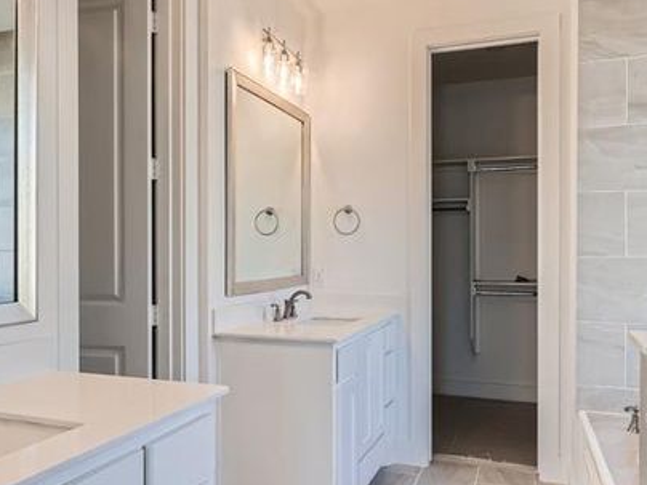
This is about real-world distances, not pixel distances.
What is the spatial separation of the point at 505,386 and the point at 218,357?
297cm

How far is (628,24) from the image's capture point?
2831 mm

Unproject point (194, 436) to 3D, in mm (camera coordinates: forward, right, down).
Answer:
(1396, -303, 452)

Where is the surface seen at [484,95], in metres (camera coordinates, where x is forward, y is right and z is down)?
(4.91, 1.28, -1.17)

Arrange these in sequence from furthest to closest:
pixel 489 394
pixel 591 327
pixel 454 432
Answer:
pixel 489 394
pixel 454 432
pixel 591 327

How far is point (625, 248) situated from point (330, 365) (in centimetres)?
147

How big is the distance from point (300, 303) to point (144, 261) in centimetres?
121

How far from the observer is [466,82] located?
4.93m

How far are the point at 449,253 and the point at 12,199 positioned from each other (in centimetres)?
385

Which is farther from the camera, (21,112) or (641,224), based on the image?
(641,224)

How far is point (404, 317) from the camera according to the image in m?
3.49

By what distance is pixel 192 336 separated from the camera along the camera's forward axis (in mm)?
2458

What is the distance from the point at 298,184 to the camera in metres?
3.48

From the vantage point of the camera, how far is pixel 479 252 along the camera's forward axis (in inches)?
188

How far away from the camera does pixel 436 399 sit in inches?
194

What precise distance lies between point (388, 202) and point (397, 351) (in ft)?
2.80

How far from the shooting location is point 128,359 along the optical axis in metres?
2.42

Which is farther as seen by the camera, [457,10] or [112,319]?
[457,10]

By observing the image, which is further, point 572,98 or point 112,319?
point 572,98

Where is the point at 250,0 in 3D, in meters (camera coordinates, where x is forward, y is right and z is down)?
(2.95, -0.36, -1.17)

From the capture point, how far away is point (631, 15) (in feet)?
9.27

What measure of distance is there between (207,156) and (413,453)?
209cm

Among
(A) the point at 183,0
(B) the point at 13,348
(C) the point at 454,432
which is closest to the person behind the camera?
(B) the point at 13,348
